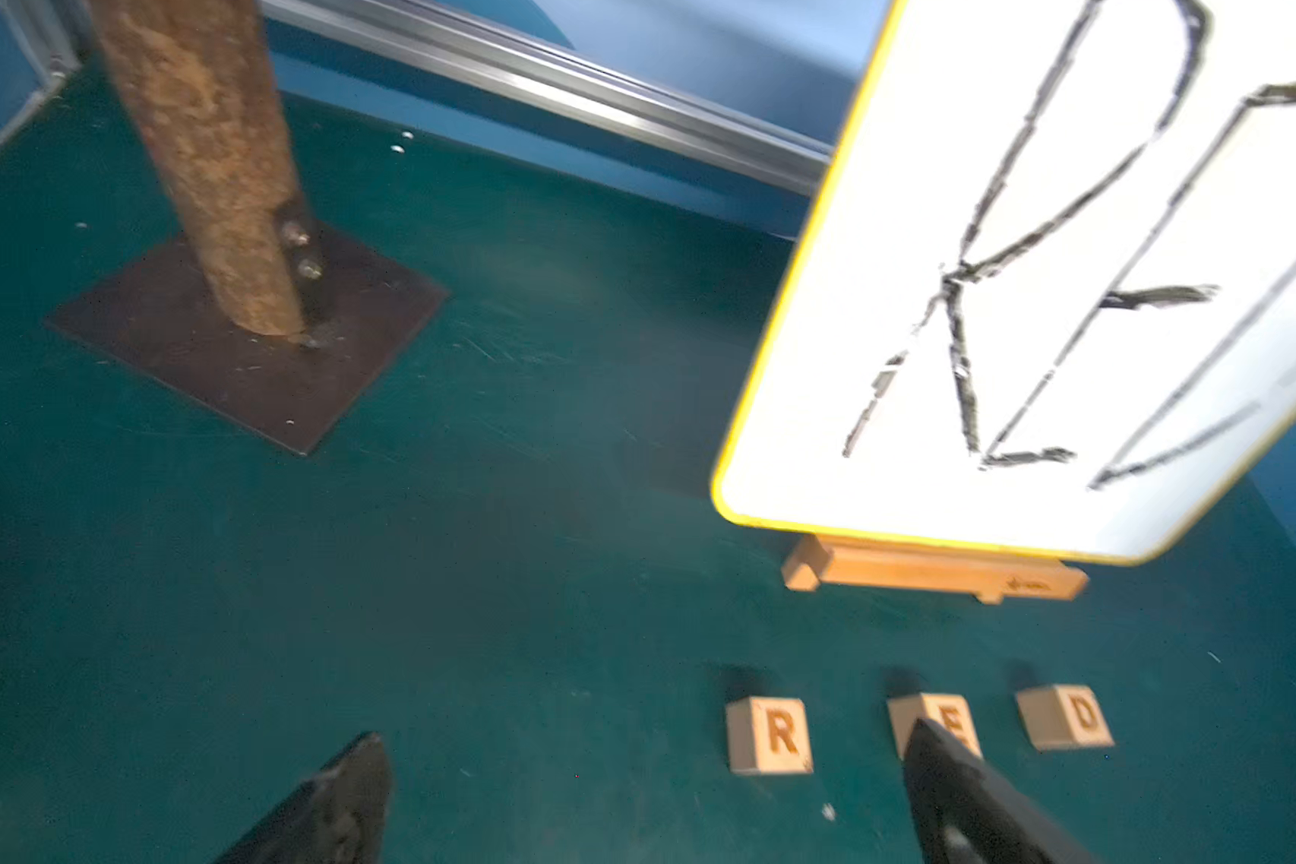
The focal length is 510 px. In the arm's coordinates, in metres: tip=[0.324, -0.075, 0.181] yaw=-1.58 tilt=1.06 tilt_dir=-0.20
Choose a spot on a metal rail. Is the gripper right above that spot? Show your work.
Metal rail: pixel (325, 1)
Going straight down, the gripper lands at: (525, 764)
Error right in the picture: about -0.185 m
Error up in the picture: about 0.395 m
Picture right, in the arm's axes = (cos(yaw), sin(yaw)) = (cos(-1.58), sin(-1.58)) = (-0.009, -1.000)
Picture up, in the arm's axes = (-sin(yaw), cos(yaw)) = (1.000, -0.009)
Move = error right * picture right + error up * picture up = -0.185 * (-0.009, -1.000) + 0.395 * (1.000, -0.009) = (0.397, 0.181) m
Target = tip + move = (0.324, -0.075) + (0.397, 0.181) = (0.721, 0.106) m
Distance to move = sqrt(0.397^2 + 0.181^2) = 0.436 m
Lined up (within 0.02 m)? 0.436 >= 0.02, so no
